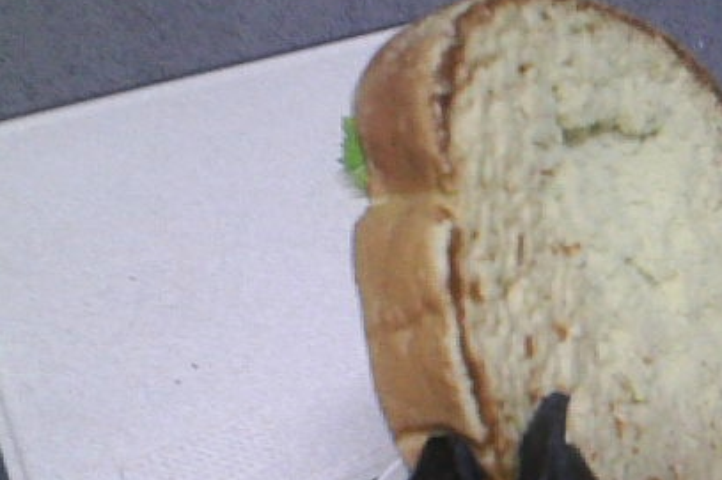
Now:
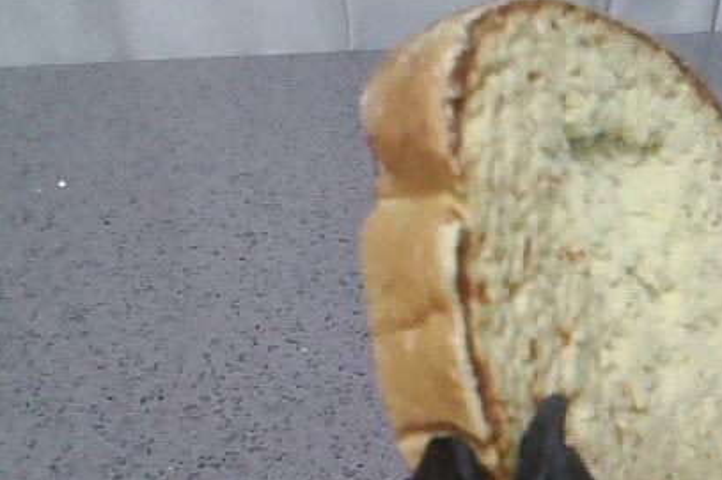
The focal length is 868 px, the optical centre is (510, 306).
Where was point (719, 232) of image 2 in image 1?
moved
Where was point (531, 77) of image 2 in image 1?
moved
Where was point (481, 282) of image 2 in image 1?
moved
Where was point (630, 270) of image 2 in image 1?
moved
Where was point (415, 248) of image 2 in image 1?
moved
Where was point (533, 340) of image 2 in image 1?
moved
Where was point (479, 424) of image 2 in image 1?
moved
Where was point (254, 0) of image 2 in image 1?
out of view
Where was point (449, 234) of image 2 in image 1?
moved
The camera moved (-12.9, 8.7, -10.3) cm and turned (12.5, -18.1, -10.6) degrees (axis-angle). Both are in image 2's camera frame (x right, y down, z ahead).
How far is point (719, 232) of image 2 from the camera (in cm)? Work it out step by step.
In image 1: it moved, so can't triangulate
Estimated depth ≈ 17.3 cm
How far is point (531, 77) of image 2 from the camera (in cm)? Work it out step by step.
In image 1: it moved, so can't triangulate
Estimated depth ≈ 14.3 cm
